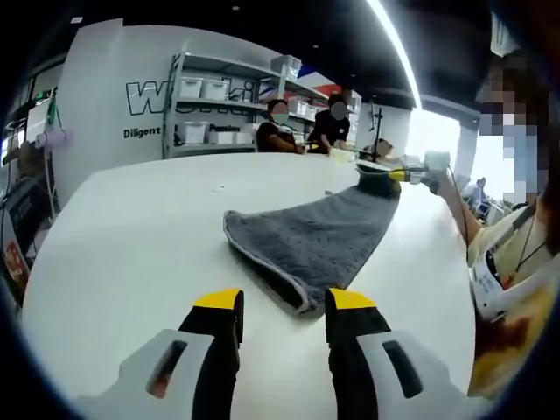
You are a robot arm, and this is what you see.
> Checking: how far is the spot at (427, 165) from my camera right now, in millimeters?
388 mm
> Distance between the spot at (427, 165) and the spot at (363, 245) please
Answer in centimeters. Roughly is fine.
36 cm
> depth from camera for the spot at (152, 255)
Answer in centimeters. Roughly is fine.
19 cm
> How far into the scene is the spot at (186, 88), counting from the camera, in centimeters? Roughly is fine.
148 cm
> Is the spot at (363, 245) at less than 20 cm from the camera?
No
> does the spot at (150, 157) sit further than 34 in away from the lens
Yes
